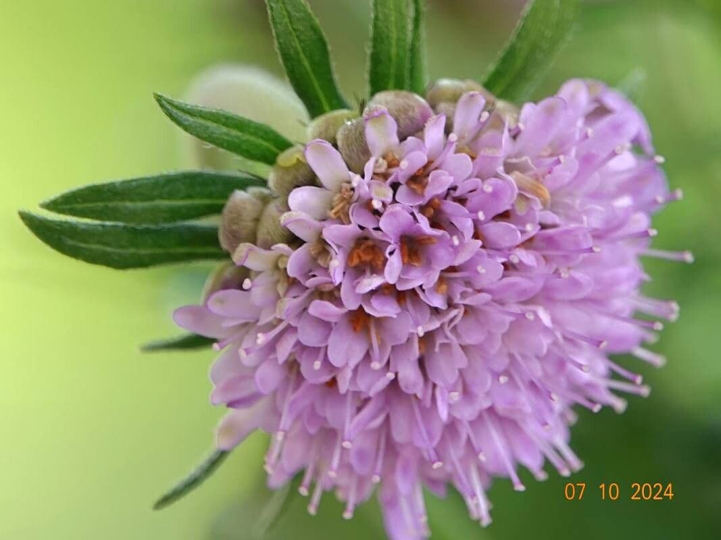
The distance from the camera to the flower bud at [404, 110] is 7.4 cm.
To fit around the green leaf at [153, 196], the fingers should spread 0.3 cm.
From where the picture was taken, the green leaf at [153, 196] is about 7.6 cm away.
